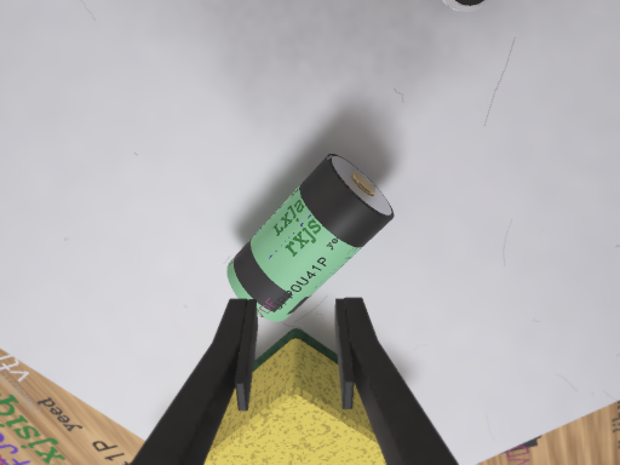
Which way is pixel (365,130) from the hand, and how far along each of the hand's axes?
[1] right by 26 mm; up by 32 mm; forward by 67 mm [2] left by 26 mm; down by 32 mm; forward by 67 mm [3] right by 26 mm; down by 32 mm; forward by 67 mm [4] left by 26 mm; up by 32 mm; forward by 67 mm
[1] right by 26 mm; up by 32 mm; forward by 67 mm
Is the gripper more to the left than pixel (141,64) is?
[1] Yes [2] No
[2] No
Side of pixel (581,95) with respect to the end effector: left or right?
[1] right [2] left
[1] right
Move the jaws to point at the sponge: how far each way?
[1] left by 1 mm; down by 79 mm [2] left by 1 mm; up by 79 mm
[1] left by 1 mm; down by 79 mm
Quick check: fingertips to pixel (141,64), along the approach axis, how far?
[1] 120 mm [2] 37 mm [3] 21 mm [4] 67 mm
[4] 67 mm
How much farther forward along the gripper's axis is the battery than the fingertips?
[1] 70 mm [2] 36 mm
[2] 36 mm
